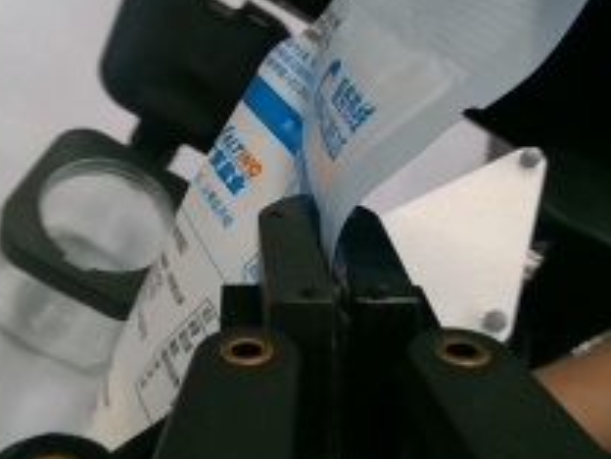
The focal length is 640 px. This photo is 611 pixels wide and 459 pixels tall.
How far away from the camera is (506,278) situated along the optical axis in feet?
0.581

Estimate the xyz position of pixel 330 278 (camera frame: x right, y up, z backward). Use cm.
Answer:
(0.3, -0.7, -8.8)

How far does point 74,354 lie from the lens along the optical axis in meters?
0.296

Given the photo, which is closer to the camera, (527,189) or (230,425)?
(230,425)

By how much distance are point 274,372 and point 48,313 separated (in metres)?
0.231

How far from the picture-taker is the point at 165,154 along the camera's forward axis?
29.4 centimetres

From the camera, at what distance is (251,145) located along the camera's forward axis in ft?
0.475

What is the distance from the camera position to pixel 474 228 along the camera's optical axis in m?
0.185

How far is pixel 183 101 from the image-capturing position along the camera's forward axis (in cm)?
27.6

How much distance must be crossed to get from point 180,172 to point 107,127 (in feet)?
0.175

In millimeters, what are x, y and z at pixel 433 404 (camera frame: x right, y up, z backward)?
(13, -19, -68)

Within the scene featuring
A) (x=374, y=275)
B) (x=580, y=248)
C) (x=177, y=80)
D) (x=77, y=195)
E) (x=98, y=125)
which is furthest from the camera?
(x=580, y=248)

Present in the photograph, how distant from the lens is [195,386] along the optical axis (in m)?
0.068

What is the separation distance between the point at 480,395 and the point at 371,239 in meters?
0.036

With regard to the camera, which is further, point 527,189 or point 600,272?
point 600,272

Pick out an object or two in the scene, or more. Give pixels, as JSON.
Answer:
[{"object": "pouch", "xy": [392, 66]}]

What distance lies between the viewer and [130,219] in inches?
14.26

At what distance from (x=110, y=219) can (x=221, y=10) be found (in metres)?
0.155
